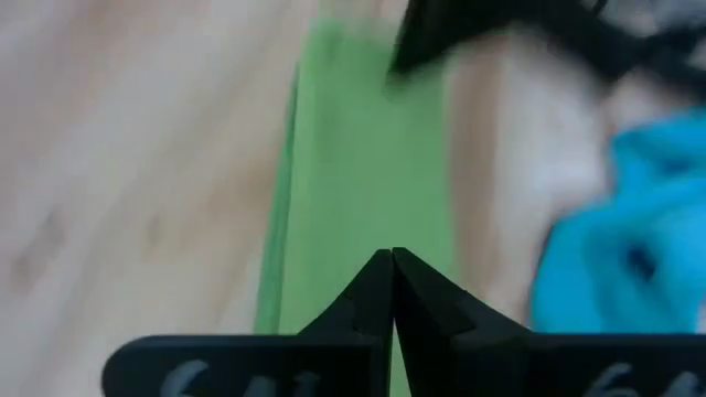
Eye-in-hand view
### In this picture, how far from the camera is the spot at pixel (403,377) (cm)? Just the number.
16.1

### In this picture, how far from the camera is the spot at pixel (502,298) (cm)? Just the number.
19.6

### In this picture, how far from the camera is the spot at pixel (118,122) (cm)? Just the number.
17.5

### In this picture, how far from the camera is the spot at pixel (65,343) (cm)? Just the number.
13.1

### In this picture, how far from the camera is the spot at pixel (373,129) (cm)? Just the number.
22.3

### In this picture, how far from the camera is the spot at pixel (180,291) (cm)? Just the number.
15.0

